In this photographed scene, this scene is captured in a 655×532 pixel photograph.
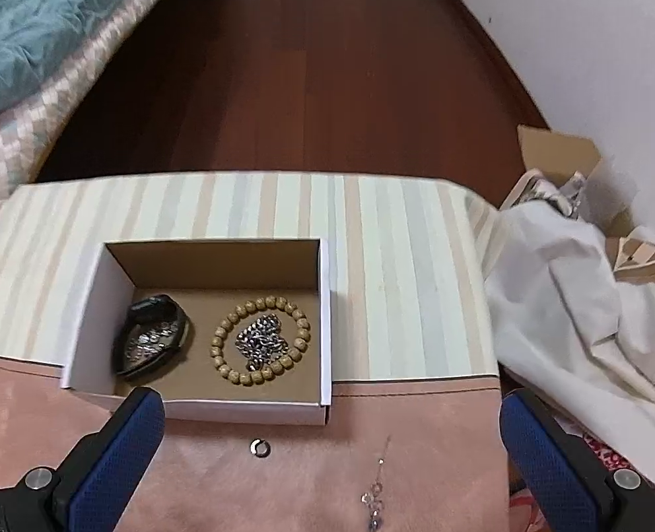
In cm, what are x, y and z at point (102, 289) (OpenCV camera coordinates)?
(-17.5, 1.7, 28.2)

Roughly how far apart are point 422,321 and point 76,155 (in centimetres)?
120.3

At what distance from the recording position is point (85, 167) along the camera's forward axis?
1039mm

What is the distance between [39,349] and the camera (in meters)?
0.307

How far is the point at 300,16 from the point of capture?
1571 mm

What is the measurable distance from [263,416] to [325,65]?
4.394 ft

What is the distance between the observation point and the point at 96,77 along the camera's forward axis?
2.232 ft

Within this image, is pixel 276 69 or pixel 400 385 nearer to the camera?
pixel 400 385

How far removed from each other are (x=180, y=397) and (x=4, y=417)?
0.623 feet

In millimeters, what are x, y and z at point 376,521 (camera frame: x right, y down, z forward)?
(34, 182, 248)

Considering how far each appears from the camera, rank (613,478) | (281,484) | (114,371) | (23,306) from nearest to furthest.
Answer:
(613,478), (281,484), (114,371), (23,306)

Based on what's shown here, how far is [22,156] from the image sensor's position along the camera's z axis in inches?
19.13

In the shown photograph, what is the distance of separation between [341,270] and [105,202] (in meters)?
0.270

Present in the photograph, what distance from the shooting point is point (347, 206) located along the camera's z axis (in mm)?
396

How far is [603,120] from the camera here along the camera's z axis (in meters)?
0.792

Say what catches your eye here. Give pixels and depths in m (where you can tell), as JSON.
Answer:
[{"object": "small ring", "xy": [260, 447]}, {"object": "striped cloth", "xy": [401, 256], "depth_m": 0.367}, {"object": "wooden bead bracelet", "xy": [262, 332]}, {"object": "black bracelet", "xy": [153, 335]}, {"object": "box", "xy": [262, 411], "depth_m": 0.239}]

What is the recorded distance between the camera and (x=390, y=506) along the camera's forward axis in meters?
0.254

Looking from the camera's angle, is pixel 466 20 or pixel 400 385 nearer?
pixel 400 385
